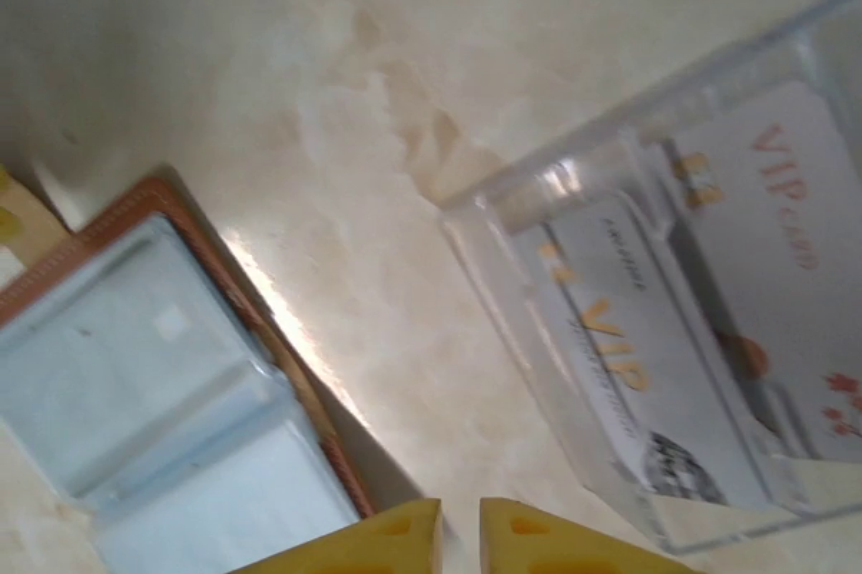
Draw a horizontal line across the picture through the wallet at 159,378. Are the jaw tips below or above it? Below.
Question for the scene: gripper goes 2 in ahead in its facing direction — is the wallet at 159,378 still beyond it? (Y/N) Y.
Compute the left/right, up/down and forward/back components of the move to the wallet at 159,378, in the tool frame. Left: 10 cm, down: 3 cm, forward: 9 cm.
